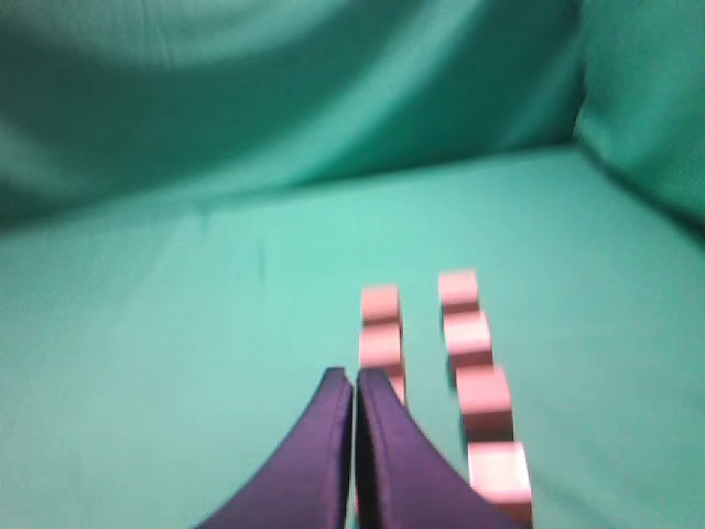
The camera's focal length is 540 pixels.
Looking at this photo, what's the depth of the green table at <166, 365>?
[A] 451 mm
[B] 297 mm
A
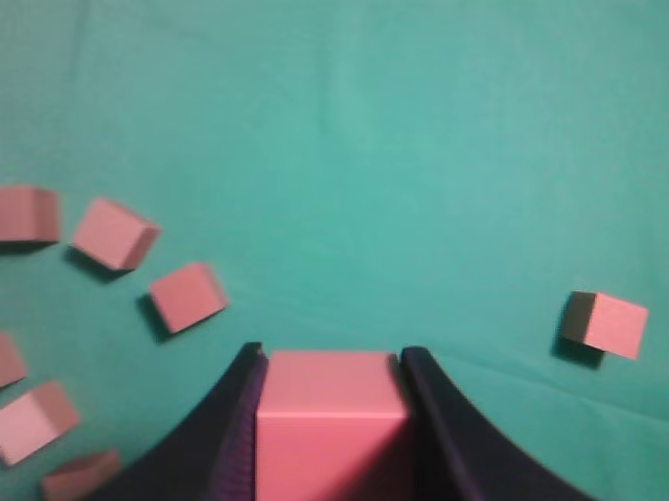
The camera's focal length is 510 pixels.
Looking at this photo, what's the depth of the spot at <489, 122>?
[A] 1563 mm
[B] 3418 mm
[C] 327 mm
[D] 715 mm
C
